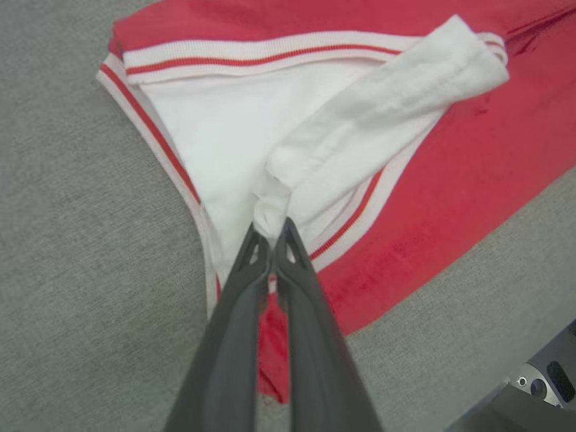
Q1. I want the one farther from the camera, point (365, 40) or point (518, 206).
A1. Point (518, 206)

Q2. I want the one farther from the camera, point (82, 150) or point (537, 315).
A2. Point (537, 315)

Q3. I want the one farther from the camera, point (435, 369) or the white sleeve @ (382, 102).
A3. Point (435, 369)

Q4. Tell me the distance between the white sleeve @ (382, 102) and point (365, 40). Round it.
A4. 5 centimetres

